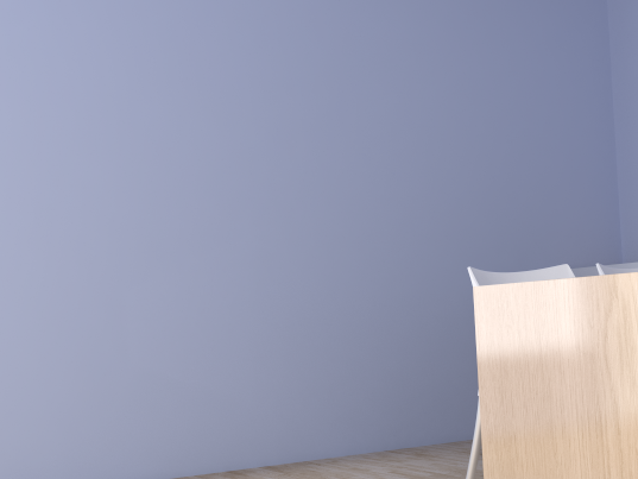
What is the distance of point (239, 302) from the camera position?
15.4 ft

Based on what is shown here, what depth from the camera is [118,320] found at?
4.42 m

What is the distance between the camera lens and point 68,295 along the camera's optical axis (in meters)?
4.33

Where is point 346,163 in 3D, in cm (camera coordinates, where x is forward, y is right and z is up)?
(503, 13, 36)

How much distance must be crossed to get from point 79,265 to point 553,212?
2.58 m

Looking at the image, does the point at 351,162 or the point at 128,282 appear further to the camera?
the point at 351,162

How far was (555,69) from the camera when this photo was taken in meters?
5.72

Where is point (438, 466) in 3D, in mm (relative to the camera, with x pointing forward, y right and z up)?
(4373, 504, -954)

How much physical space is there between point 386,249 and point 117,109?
1445 mm

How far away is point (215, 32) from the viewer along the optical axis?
476cm

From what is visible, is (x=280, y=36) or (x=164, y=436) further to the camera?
(x=280, y=36)

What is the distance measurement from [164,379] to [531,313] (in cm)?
202

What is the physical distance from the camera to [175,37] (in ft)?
15.3

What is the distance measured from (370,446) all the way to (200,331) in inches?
40.2

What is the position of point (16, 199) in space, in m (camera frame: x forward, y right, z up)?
(4.27, -1.21, 0.16)

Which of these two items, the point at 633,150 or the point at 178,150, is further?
the point at 633,150

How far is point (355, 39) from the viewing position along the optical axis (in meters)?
5.12

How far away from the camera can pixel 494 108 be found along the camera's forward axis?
5.49 meters

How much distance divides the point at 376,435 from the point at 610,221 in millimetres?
1890

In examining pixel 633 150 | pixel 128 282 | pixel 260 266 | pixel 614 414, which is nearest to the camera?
pixel 614 414

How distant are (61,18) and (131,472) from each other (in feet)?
6.25

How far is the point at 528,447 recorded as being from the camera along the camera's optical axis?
298cm

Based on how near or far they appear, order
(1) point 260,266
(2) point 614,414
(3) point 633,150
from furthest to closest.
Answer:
1. (3) point 633,150
2. (1) point 260,266
3. (2) point 614,414
